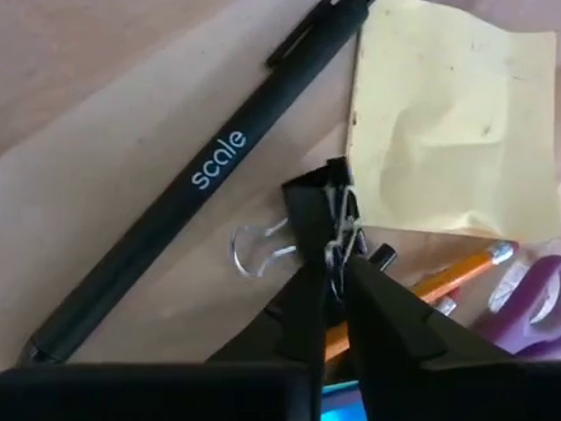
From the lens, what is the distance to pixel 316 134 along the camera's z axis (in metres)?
0.127

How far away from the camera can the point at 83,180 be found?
4.05 inches

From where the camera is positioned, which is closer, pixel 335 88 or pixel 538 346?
pixel 335 88

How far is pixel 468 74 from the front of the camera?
0.150 meters

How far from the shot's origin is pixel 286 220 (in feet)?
0.411

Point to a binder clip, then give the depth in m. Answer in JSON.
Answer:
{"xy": [313, 217], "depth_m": 0.119}

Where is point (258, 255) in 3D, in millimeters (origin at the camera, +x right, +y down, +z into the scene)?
(-6, 13, 123)

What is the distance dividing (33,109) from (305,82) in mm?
68

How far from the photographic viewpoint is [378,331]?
7.7cm

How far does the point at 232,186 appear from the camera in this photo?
0.387ft

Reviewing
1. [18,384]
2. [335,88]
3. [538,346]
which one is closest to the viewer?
[18,384]

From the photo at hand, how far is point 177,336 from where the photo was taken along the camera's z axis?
11.5 centimetres

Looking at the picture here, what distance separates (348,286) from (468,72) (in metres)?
0.102

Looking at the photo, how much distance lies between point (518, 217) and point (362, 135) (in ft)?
0.273

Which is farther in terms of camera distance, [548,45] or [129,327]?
[548,45]

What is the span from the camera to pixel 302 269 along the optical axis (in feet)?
0.311

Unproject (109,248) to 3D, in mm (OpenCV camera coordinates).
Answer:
(-43, 9, 107)

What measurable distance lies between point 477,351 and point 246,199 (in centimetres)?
7.6
